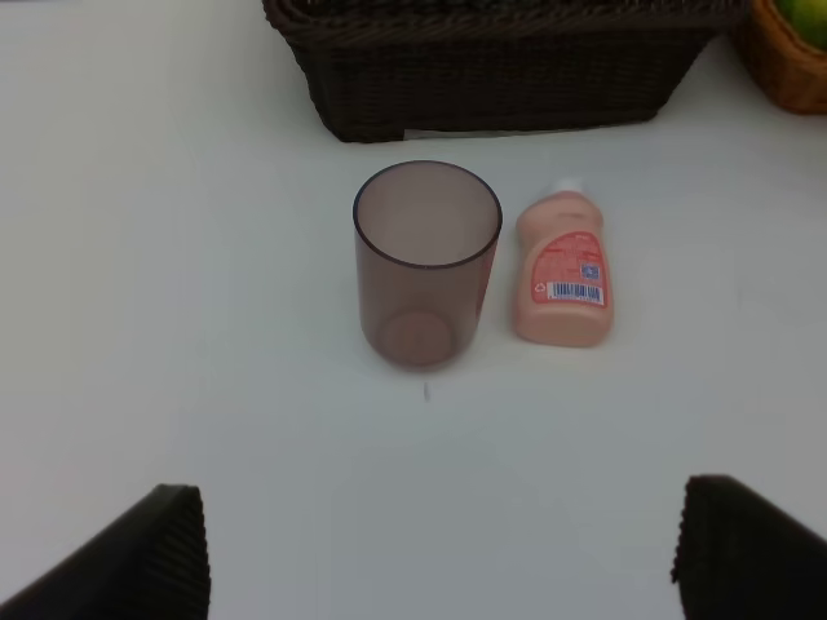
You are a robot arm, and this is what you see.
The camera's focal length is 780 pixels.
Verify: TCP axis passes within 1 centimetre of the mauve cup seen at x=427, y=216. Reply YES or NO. NO
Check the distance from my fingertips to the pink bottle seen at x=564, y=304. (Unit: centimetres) 30.3 centimetres
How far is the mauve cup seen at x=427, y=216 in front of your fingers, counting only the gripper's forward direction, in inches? 10.3 inches
